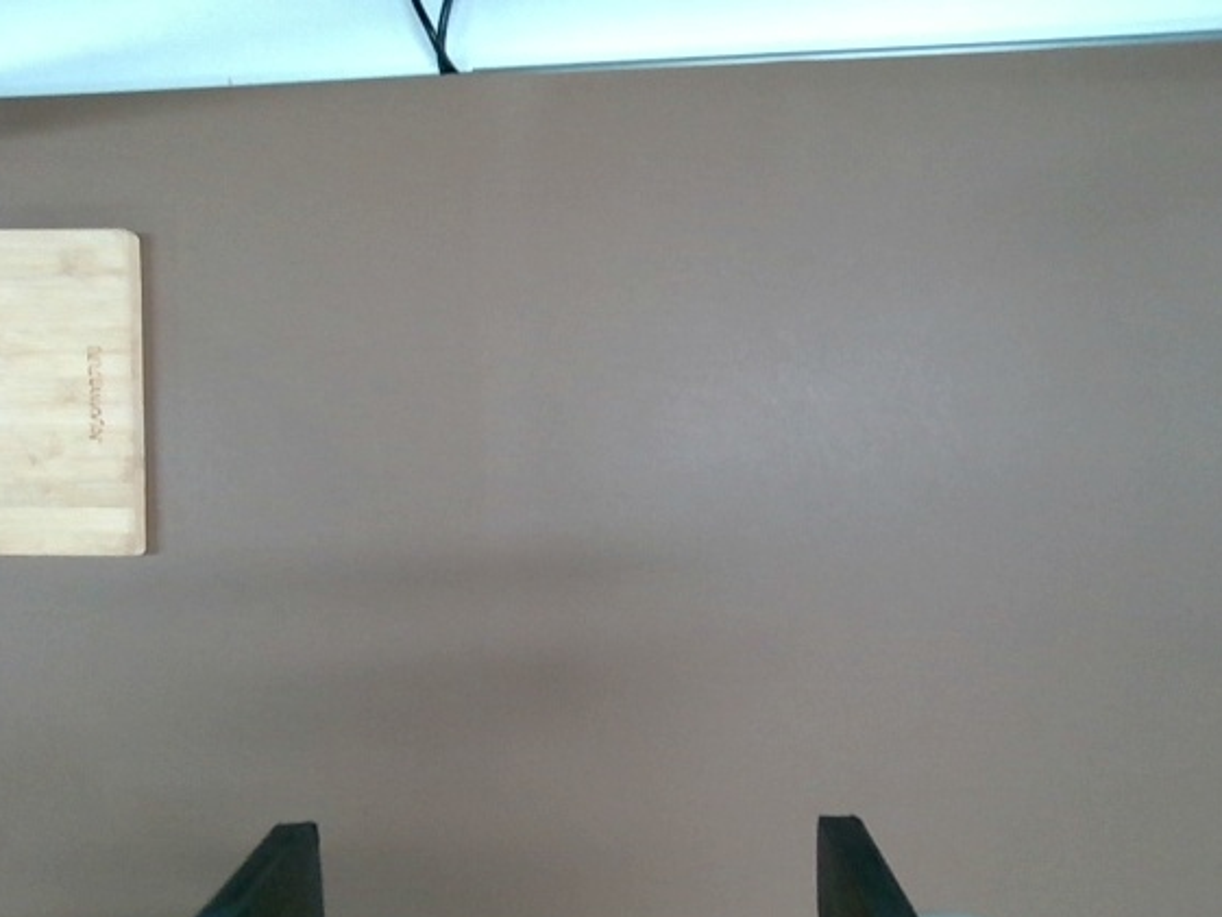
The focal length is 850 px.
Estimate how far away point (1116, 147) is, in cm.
58.4
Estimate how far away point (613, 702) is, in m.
0.62
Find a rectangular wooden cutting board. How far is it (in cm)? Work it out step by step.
Location: (33, 347)
Endpoints: (34, 231), (34, 554)
Apparent size = 554 − 231 = 323 px
True size ≈ 23.9 cm
Depth = focal length × true size / apparent size = 850 × 23.9 / 323 = 62.9 cm
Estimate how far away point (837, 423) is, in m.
0.60
